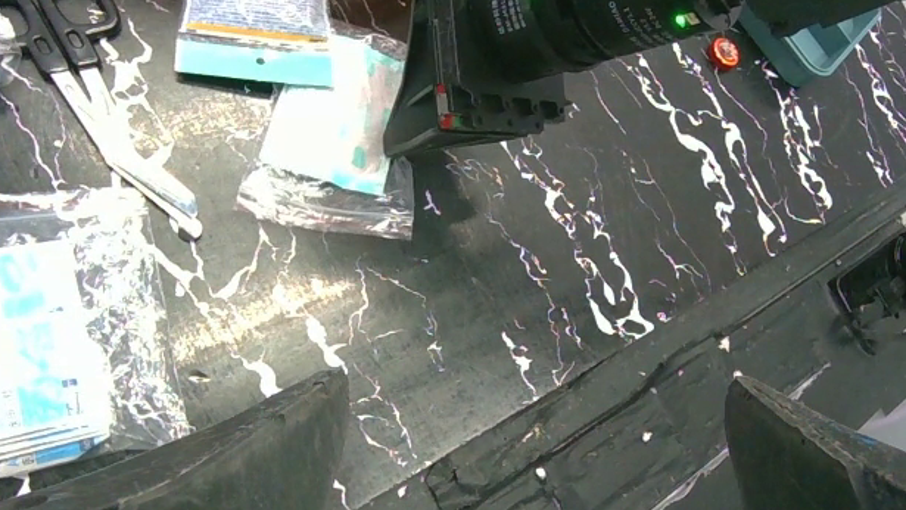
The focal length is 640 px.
### After going 0.17 meters forward, am I still short of the plastic bag @ (11, 233)? (Y/N)
N

### So is the plastic bag @ (11, 233) left of the fingers, or right of them?
left

